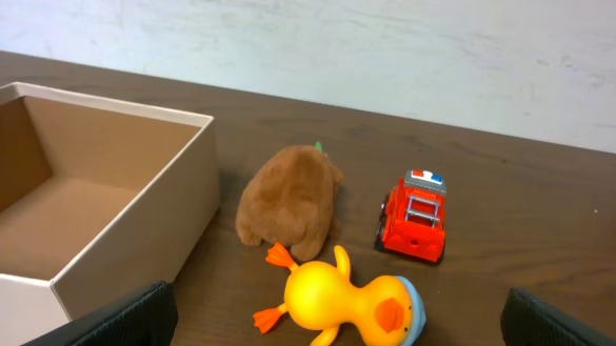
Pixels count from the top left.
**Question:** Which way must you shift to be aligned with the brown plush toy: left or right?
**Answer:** left

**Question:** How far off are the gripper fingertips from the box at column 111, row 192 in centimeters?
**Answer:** 34.6

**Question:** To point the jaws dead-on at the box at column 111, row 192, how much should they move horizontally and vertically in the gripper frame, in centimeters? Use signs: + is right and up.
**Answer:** (-23.3, -8.0)

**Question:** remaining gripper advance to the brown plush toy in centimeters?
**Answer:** 18.3

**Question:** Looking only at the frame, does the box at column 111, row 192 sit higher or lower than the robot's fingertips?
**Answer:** higher

